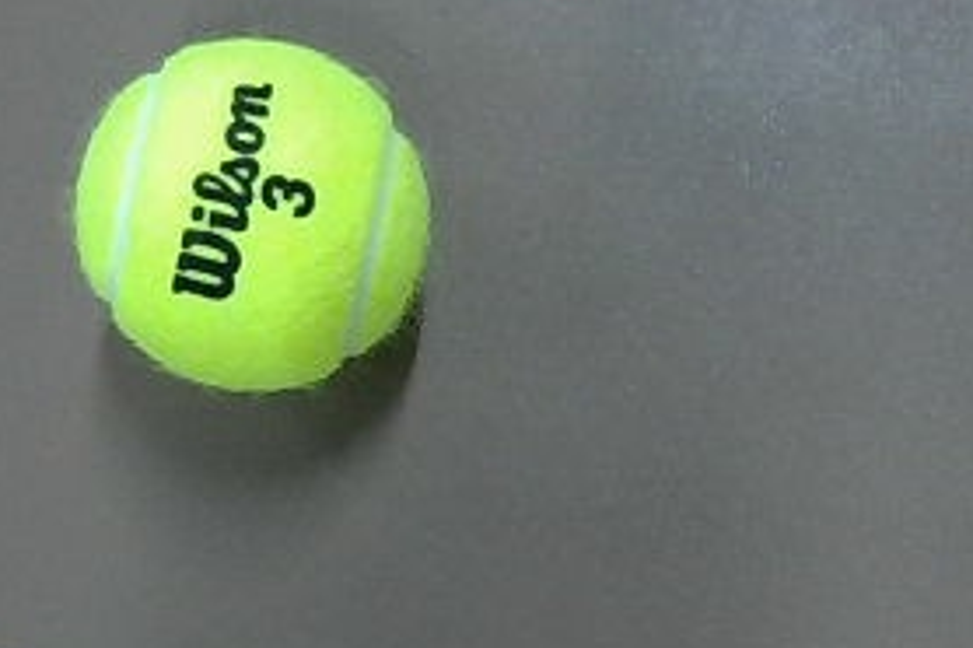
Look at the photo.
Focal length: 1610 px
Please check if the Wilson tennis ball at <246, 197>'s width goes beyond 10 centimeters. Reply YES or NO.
NO
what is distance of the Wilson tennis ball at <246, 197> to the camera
Depth: 29.3 centimeters.
